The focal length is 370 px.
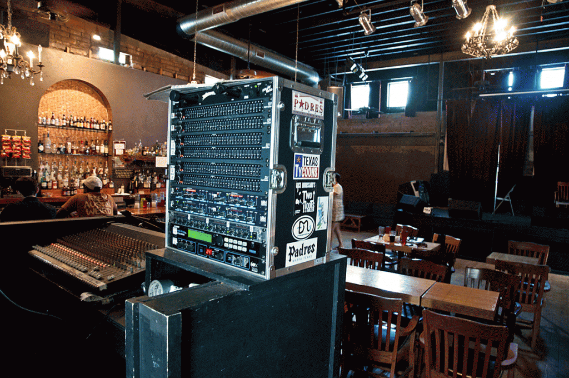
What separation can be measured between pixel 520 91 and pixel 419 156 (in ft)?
9.94

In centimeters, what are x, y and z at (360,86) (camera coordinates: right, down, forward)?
(228, -307, 1118)

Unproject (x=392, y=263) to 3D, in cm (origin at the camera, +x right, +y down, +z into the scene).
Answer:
(148, 102, 510)

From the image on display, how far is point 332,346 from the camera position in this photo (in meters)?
1.55

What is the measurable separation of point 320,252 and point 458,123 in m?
9.31

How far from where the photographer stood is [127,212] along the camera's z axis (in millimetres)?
2592

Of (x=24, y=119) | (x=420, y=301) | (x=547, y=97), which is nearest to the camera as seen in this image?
(x=420, y=301)

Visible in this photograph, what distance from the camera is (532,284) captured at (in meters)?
3.91

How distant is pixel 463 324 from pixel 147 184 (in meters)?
6.43

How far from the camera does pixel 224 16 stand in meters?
5.70

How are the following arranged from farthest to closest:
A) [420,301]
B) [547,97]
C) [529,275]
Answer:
[547,97], [529,275], [420,301]

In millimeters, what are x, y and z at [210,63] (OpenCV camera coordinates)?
(-1699, -2892, 8578)

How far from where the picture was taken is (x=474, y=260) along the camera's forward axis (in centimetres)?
733

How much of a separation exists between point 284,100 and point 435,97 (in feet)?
32.2

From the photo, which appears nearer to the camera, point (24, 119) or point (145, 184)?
point (24, 119)

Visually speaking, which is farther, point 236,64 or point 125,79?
point 236,64

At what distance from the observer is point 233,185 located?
136 centimetres

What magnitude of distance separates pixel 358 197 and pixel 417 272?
7583 millimetres

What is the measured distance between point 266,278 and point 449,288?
2260 millimetres

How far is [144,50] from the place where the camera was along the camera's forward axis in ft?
23.7

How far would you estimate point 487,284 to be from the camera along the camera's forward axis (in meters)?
3.36

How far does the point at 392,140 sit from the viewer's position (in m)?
10.7

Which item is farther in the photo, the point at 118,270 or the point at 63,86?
the point at 63,86
